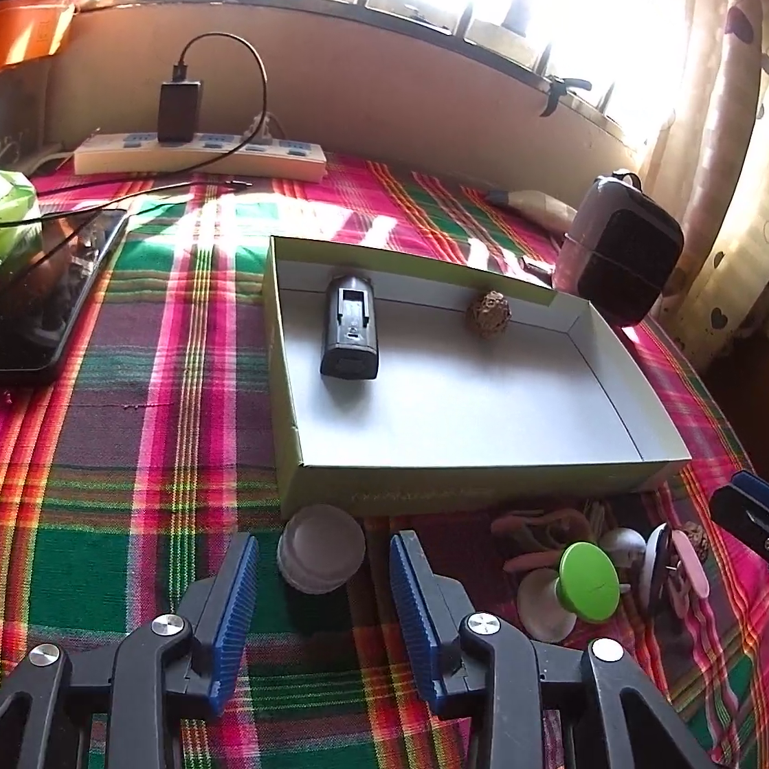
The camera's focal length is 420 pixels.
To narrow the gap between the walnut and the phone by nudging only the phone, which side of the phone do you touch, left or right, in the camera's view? left
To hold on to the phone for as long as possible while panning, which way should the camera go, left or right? left
